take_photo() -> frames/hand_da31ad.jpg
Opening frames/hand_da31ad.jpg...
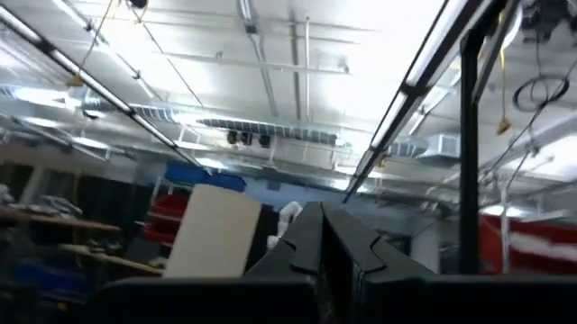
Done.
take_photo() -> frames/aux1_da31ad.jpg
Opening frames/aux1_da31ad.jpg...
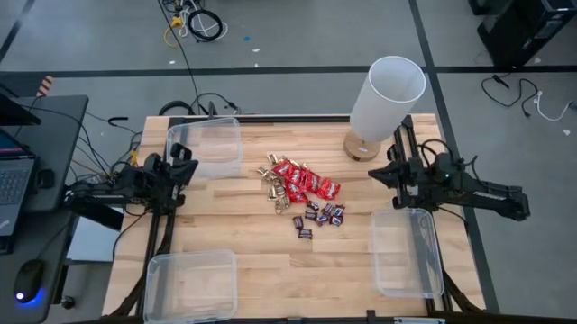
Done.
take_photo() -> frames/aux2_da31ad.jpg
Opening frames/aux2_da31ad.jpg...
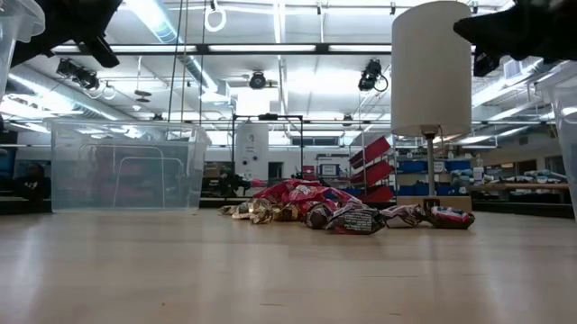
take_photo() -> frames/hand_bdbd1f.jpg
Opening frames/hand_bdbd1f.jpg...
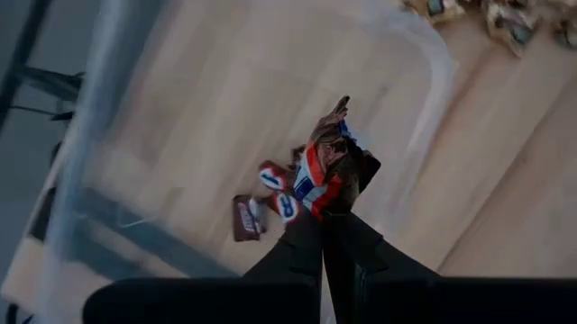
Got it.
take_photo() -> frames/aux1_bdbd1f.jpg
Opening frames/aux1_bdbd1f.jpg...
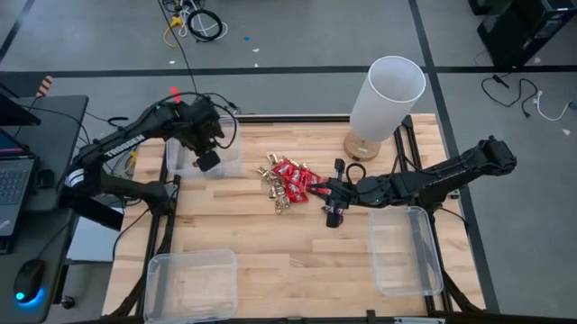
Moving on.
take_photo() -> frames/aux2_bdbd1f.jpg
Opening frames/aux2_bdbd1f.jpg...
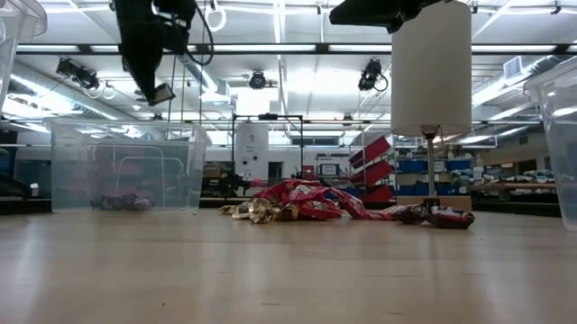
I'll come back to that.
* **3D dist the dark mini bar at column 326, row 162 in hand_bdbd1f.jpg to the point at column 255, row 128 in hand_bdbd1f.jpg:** 0.2 metres.
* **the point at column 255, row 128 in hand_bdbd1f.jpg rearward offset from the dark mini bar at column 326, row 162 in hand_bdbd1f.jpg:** 0.2 metres.
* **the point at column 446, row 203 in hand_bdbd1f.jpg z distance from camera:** 0.3 metres.
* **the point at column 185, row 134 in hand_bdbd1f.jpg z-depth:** 0.3 metres.
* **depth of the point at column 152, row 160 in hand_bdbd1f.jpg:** 0.3 metres.
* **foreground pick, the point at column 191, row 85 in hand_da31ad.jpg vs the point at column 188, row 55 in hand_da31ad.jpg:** The point at column 188, row 55 in hand_da31ad.jpg.
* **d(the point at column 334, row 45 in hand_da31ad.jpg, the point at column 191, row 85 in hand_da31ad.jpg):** 1.7 metres.
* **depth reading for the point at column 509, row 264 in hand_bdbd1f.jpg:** 0.3 metres.
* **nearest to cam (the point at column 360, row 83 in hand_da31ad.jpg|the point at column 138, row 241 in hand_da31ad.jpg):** The point at column 360, row 83 in hand_da31ad.jpg.
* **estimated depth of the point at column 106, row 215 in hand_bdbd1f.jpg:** 0.3 metres.
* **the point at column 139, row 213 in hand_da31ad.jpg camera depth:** 3.8 metres.
